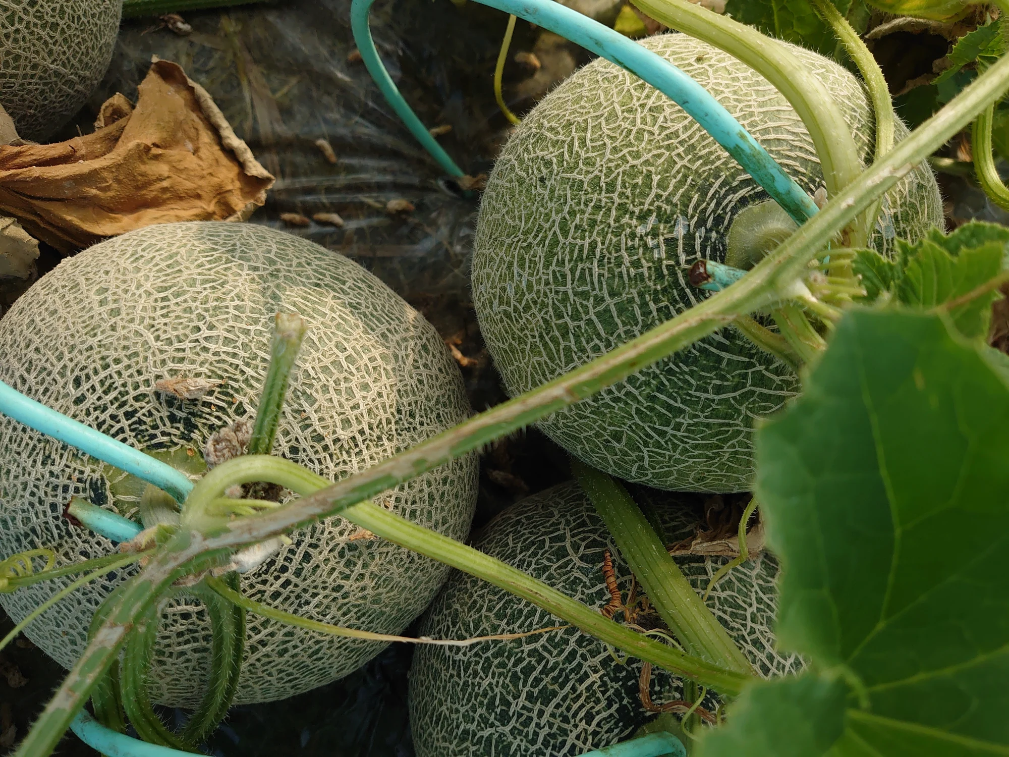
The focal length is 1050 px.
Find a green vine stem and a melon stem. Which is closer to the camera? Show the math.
Green vine stem: pixel (458, 560), depth ≈ 27.6 cm
Melon stem: pixel (660, 571), depth ≈ 35.5 cm
Depths: 27.6 < 35.5
Closer: green vine stem
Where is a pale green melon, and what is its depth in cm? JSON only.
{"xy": [637, 248], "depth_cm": 31.7}
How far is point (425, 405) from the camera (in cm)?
36.2
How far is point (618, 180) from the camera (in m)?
0.320
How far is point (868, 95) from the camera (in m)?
0.329
